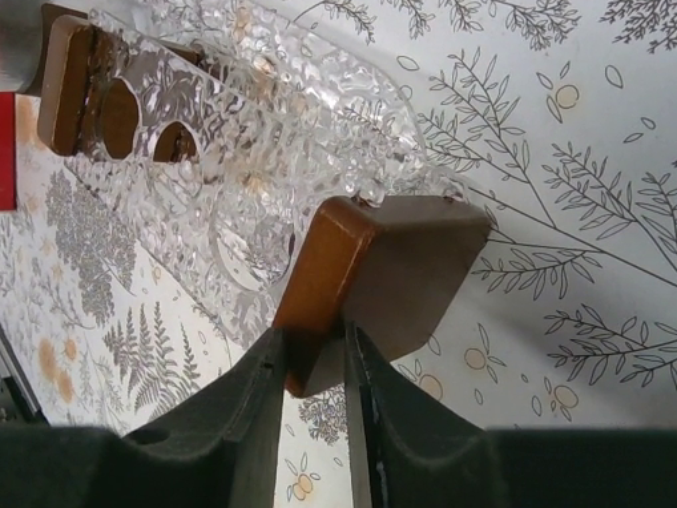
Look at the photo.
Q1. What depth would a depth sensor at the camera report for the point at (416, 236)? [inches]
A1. ~5.7 inches.

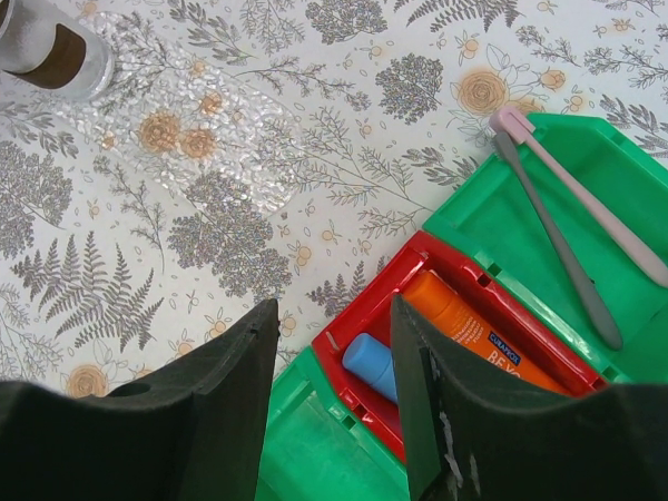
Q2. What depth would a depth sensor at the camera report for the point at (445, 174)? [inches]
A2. ~14.2 inches.

